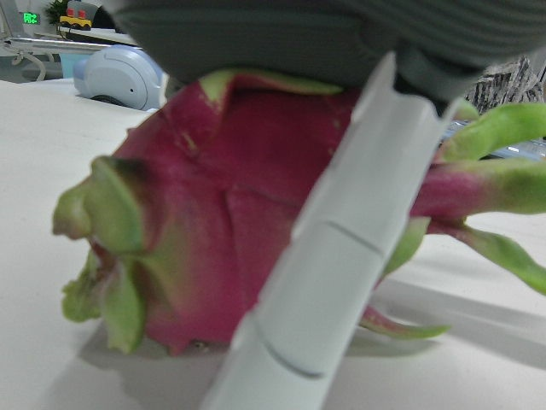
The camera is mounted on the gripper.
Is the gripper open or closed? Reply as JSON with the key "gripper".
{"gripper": "open"}
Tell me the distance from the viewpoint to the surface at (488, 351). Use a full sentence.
The distance from the camera to the surface at (488, 351) is 17.5 centimeters.
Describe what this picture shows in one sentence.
A pink dragon fruit with green-tipped scales lies on a white surface, with a dark gripper body and a light-colored finger close in front of it.
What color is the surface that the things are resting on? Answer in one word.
White
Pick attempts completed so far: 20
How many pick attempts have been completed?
20 pick attempts have been completed so far.
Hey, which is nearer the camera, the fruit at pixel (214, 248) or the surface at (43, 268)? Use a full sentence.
The nearer to the camera, of the fruit at pixel (214, 248) and the surface at (43, 268), is the fruit at pixel (214, 248).
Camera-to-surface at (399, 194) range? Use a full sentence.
Seen from the camera, the surface at (399, 194) lies at a depth of 6.9 centimeters.
